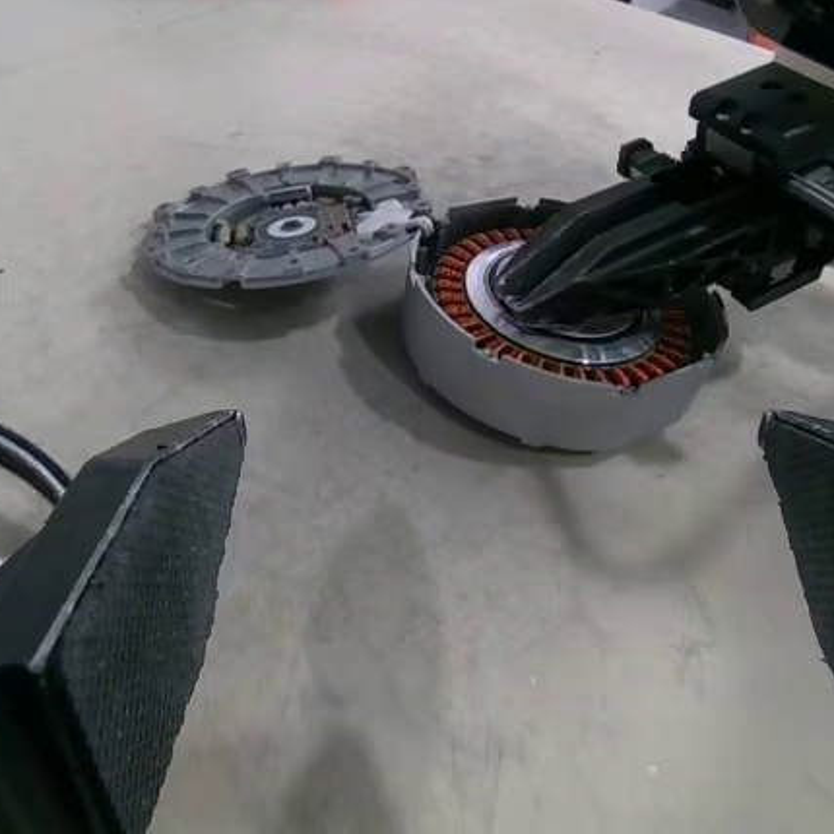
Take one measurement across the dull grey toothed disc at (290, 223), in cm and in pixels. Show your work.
True size ≈ 8.6 cm
Opposite edges: (146, 245), (427, 203)
Size in pixels = √((427 − 146)² + (245 − 203)²) = 284 px
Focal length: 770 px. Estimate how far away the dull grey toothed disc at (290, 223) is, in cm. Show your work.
Depth = focal length × true size ÷ size in pixels = 770 × 8.6 ÷ 284 = 23.3 cm
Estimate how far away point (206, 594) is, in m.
0.09
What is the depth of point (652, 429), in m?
0.21
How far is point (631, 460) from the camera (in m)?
0.21
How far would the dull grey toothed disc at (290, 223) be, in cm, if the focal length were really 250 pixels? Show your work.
Depth = focal length × true size ÷ size in pixels = 250 × 8.6 ÷ 284 = 7.6 cm
